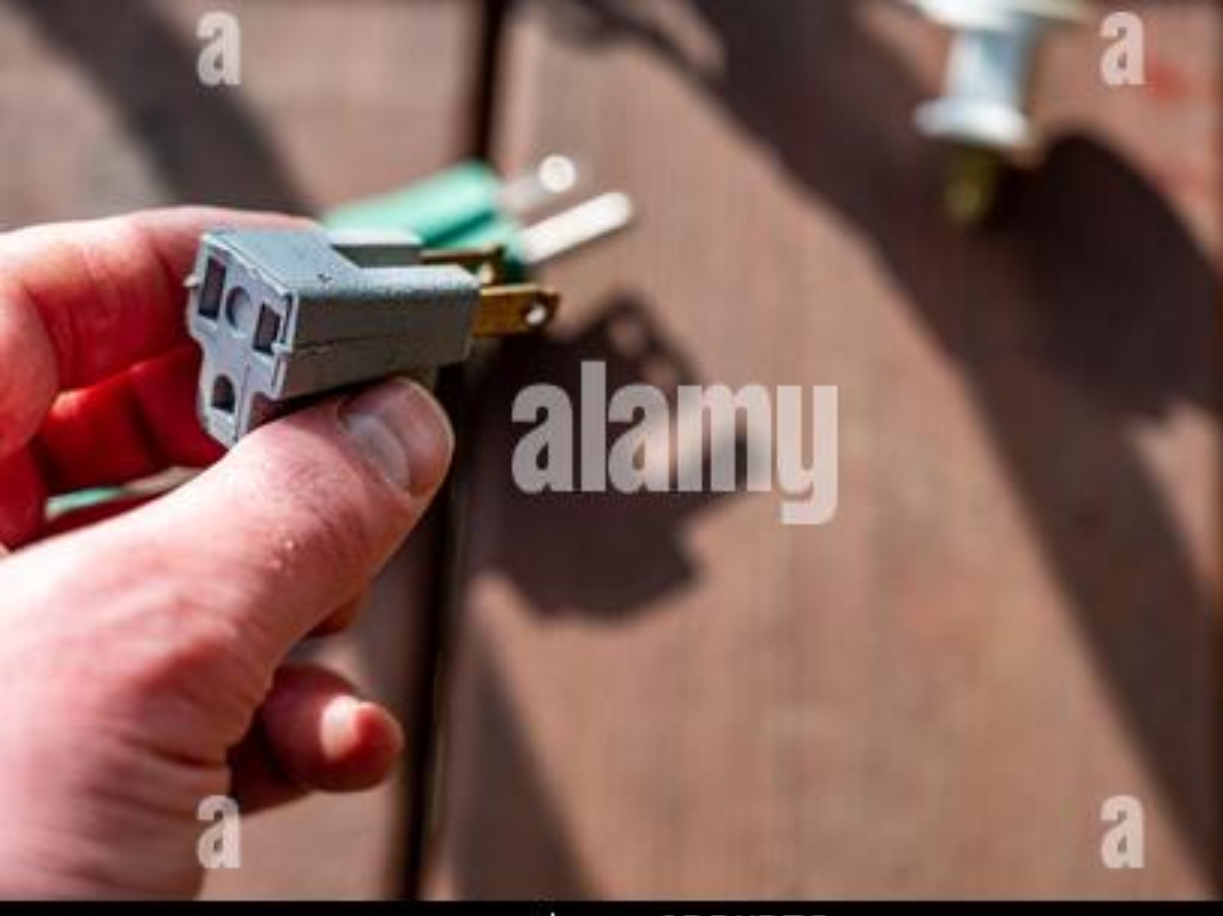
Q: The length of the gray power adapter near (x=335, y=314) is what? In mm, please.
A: 45mm
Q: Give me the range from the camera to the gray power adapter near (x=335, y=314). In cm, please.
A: 31.6cm
